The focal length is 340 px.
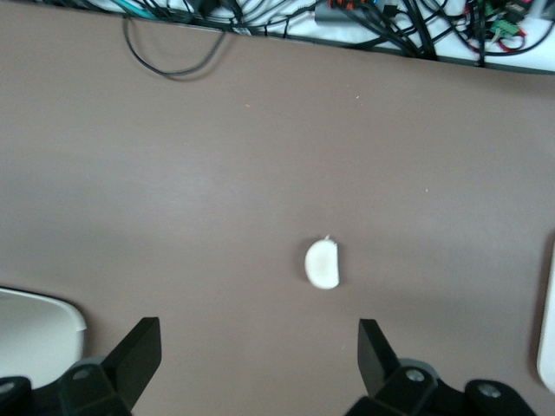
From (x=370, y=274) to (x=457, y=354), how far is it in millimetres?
158

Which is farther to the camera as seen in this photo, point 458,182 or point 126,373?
point 458,182

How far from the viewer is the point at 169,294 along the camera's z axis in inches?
19.12

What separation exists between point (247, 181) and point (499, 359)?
42.0 centimetres

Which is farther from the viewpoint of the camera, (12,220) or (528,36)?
(12,220)

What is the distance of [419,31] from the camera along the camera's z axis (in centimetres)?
45.5

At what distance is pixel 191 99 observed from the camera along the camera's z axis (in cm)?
48.7

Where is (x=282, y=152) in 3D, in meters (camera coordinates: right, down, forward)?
(0.003, -0.084, 0.476)

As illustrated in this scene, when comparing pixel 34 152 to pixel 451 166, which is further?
pixel 34 152

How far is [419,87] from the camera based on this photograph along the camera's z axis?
1.517ft

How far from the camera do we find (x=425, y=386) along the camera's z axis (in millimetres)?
99

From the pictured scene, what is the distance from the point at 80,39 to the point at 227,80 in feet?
0.776

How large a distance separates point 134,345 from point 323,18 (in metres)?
0.479

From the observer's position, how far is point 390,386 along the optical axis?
0.326 feet

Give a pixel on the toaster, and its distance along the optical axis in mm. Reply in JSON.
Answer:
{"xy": [323, 264], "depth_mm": 450}

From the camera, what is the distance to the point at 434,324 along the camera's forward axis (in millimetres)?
456

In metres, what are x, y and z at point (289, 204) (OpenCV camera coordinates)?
(0.013, -0.011, 0.474)

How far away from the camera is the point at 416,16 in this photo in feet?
1.474
